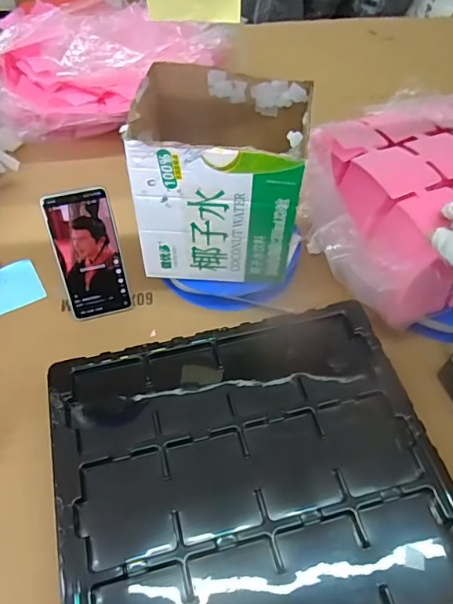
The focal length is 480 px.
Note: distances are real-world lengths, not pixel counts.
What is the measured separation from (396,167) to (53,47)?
62.6 centimetres

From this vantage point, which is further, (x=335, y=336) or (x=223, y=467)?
(x=335, y=336)

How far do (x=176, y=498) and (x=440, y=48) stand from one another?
1130 millimetres

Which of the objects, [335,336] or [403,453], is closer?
[403,453]

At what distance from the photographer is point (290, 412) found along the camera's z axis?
1.709 feet

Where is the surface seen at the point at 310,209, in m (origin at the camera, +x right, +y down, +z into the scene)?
(0.109, -0.119, 0.628)

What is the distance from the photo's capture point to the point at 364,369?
54.5 centimetres

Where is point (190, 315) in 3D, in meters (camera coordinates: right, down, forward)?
(-0.048, 0.019, 0.657)

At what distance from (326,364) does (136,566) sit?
0.282 meters

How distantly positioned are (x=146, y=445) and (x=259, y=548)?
0.146 meters

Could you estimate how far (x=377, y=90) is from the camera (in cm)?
117.8

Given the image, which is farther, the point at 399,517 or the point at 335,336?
the point at 335,336

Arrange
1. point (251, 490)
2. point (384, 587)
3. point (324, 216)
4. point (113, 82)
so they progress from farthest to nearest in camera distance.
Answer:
1. point (113, 82)
2. point (324, 216)
3. point (251, 490)
4. point (384, 587)

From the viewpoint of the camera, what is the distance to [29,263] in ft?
2.238

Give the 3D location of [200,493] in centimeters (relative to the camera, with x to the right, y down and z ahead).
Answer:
(-2.6, 18.7, 47.5)

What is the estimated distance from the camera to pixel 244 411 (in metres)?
0.524

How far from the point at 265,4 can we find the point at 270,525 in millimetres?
2134

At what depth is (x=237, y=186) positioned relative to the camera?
0.511 metres

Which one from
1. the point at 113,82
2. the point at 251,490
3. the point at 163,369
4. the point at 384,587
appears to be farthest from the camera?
the point at 113,82

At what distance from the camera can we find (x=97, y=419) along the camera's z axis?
1.682ft

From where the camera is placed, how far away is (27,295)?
0.664 metres

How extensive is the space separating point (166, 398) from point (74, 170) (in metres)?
0.491

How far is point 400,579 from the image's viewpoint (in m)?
0.429
